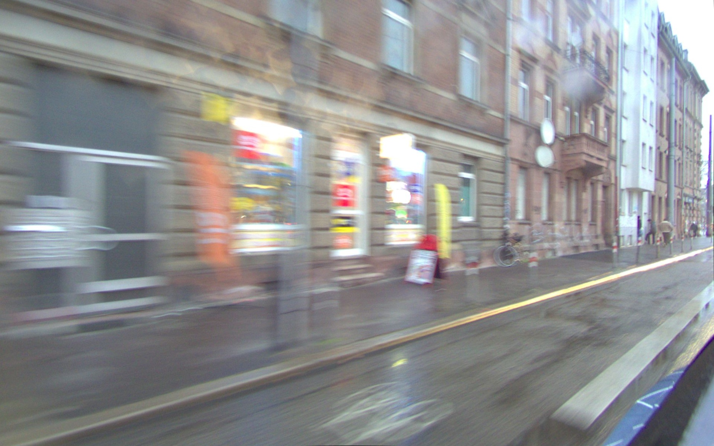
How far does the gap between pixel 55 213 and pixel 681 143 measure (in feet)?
137

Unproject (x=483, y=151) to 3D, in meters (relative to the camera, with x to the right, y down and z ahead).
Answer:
(4.06, -2.00, 11.45)

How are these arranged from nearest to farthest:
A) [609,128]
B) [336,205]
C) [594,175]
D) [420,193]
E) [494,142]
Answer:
[336,205]
[420,193]
[494,142]
[594,175]
[609,128]

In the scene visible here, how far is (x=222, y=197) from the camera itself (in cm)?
568

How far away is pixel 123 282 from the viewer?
5.51 metres

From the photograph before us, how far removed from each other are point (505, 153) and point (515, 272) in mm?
4169

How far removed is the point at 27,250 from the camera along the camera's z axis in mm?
4816

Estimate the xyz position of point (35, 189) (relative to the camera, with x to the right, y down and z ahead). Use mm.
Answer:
(-4180, -374, 4872)

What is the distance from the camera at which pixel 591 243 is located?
17424mm

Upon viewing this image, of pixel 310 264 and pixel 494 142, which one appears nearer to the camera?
pixel 310 264

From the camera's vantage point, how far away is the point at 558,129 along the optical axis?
15.1 m

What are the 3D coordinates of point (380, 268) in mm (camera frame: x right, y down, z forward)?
(656, 1108, 8560)

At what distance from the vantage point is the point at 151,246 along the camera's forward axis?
5739mm

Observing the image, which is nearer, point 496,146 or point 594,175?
point 496,146

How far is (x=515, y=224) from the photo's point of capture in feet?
42.5

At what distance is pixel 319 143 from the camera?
7.45 meters

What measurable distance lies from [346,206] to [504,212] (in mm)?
6541

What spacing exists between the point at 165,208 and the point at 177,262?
33.5 inches

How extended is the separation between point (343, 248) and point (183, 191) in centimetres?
371

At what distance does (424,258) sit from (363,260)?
1391 millimetres

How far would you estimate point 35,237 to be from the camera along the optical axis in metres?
4.88

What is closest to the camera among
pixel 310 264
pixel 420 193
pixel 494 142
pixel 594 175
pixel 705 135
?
pixel 310 264

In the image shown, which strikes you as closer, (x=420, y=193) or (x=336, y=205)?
(x=336, y=205)
